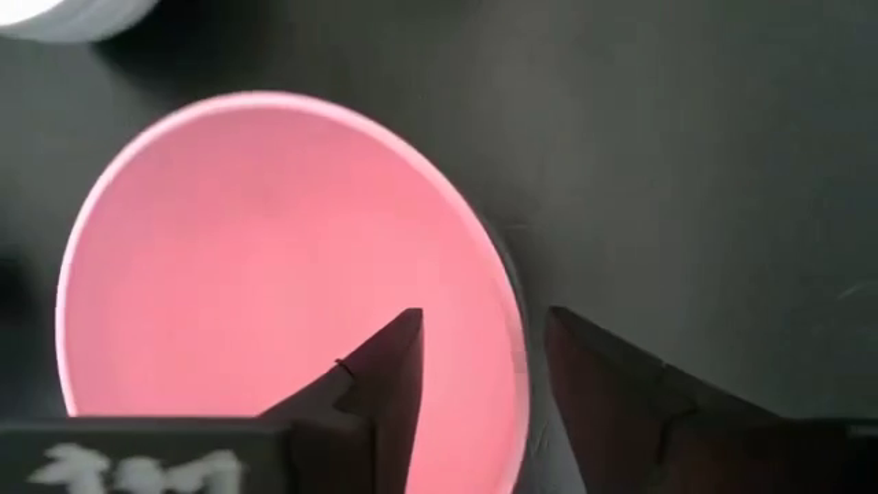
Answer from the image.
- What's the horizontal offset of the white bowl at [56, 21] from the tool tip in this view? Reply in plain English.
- To line the gripper up with the white bowl at [56, 21], it needs to move 20.8 centimeters to the left.
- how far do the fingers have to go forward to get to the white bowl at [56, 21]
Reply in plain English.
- Projected onto the approach axis, the distance from the fingertips to the white bowl at [56, 21] comes to 15.7 centimeters.
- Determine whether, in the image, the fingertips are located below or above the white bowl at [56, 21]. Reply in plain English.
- The fingertips appear below the white bowl at [56, 21] in the image.
